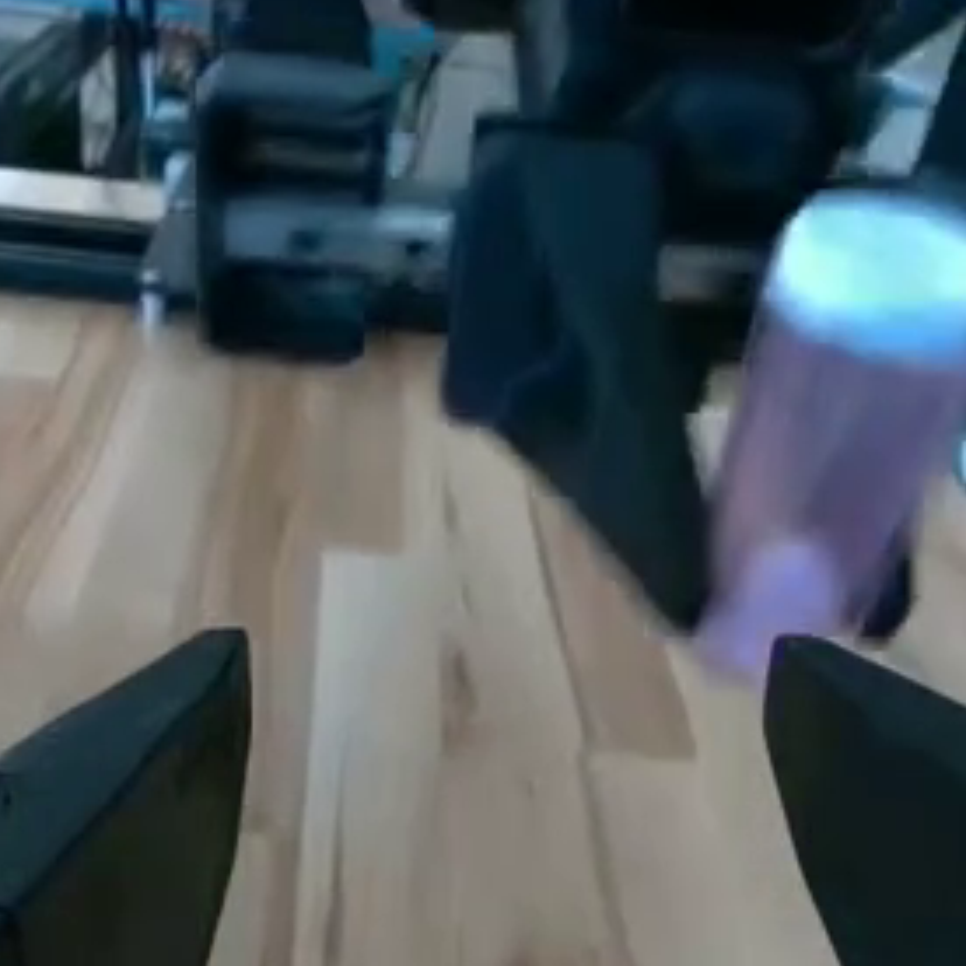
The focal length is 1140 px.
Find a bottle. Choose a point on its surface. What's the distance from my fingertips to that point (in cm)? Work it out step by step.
Where the fingertips would meet: pixel (532, 690), depth ≈ 11.0 cm
Bottle: pixel (841, 418), depth ≈ 12.5 cm
Forward = object depth - fingertip depth = 12.5 - 11.0 = 1.5 cm
Right of the fingertips ≈ 3.6 cm
Down from the fingertips ≈ -2.7 cm
Total distance = sqrt(forward^2 + right^2 + down^2) = sqrt(1.5^2 + 3.6^2 + (-2.7)^2) = 4.7 cm
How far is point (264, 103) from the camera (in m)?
0.194
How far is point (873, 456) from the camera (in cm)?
12.6
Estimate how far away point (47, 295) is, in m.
0.606
